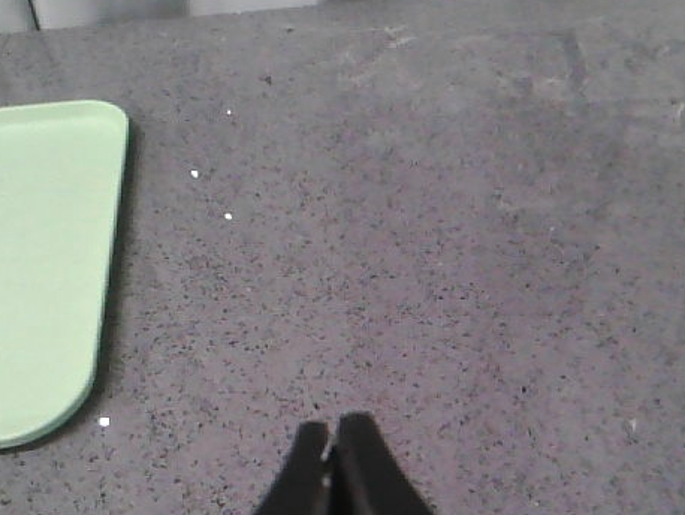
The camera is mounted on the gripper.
Operator: How far off is pixel (141, 267) from whoever took this picture in centimeters?
Robot: Roughly 40cm.
Operator: Estimate how far from the lens pixel (175, 421) is. [centimeters]
Robot: 33cm.
Operator: Quick one: depth of pixel (105, 304) in centimeters?
Robot: Pixel (105, 304) sits about 37cm away.
Operator: Report the depth value at pixel (154, 174). [centimeters]
Robot: About 46cm.
Operator: Please verify whether the lens is less than 110cm from pixel (681, 27).
Robot: yes
Operator: Q: distance between pixel (681, 27) and pixel (141, 267) in centimeters?
Robot: roughly 43cm
Operator: Say how far pixel (175, 421) is from pixel (53, 400). [centimeters]
Robot: Roughly 6cm.
